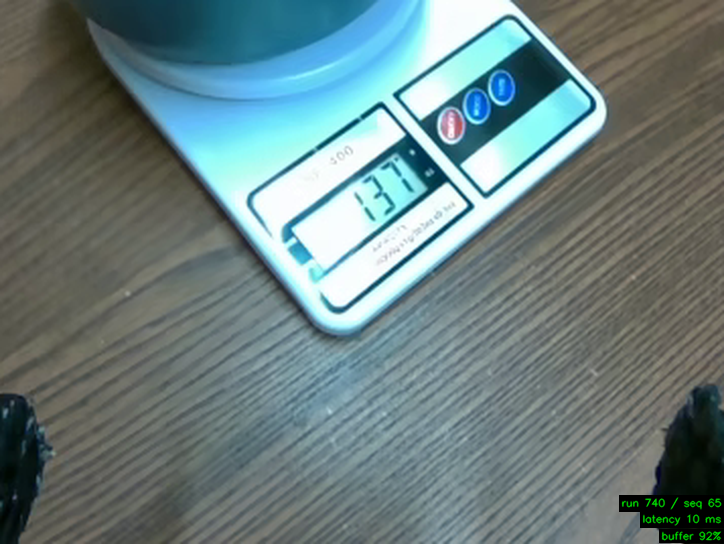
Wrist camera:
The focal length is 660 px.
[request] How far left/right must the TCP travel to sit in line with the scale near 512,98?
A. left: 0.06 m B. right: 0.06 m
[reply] B. right: 0.06 m
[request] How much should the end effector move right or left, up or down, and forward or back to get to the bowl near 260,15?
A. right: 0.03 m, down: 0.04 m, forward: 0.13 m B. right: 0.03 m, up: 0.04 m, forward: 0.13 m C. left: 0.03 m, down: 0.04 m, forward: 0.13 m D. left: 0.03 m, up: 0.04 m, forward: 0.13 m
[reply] D. left: 0.03 m, up: 0.04 m, forward: 0.13 m
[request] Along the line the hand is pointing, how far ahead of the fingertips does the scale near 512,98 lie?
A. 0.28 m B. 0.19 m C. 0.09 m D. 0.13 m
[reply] B. 0.19 m
